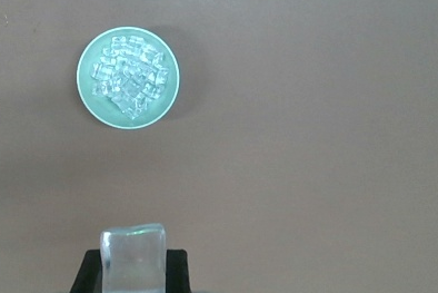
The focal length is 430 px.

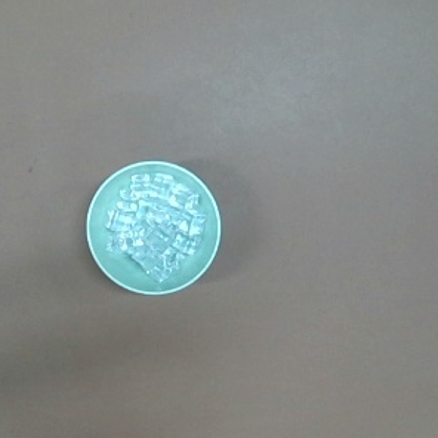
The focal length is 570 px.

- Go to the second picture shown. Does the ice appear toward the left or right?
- Left
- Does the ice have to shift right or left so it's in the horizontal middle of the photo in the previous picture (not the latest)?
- Right
